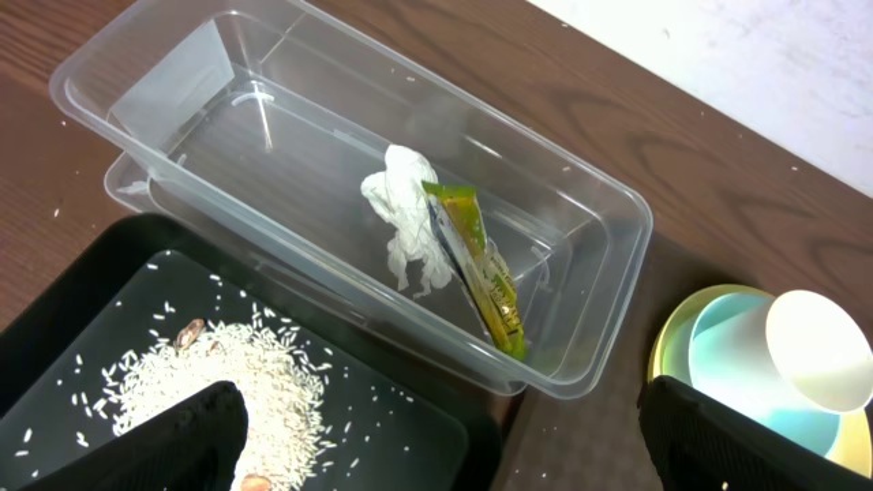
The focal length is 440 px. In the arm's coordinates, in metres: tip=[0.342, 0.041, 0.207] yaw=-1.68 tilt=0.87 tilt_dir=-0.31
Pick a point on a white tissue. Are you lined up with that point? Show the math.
White tissue: at (392, 191)
Spot straight below the gripper: (361, 419)
Gap right in the picture ≈ 0.008 m
Gap up in the picture ≈ 0.149 m
Picture right, in the arm's axes = (cos(yaw), sin(yaw)) = (cos(-1.68), sin(-1.68)) = (-0.109, -0.994)
Picture up, in the arm's axes = (-sin(yaw), cos(yaw)) = (0.994, -0.109)
Move = gap right * picture right + gap up * picture up = 0.008 * (-0.109, -0.994) + 0.149 * (0.994, -0.109) = (0.147, -0.024) m
New position = tip + move = (0.342, 0.041) + (0.147, -0.024) = (0.489, 0.017) m
Distance to move = sqrt(0.147^2 + (-0.024)^2) = 0.149 m
Lined up (within 0.02 m)? 0.149 >= 0.02, so no
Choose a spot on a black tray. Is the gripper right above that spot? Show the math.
Black tray: at (74, 322)
Spot straight below the gripper: (361, 419)
Gap right in the picture ≈ -0.181 m
Gap up in the picture ≈ 0.053 m
Picture right, in the arm's axes = (cos(yaw), sin(yaw)) = (cos(-1.68), sin(-1.68)) = (-0.109, -0.994)
Picture up, in the arm's axes = (-sin(yaw), cos(yaw)) = (0.994, -0.109)
Move = gap right * picture right + gap up * picture up = -0.181 * (-0.109, -0.994) + 0.053 * (0.994, -0.109) = (0.072, 0.174) m
New position = tip + move = (0.342, 0.041) + (0.072, 0.174) = (0.414, 0.215) m
Distance to move = sqrt(0.072^2 + 0.174^2) = 0.188 m
Lined up (within 0.02 m)? 0.188 >= 0.02, so no
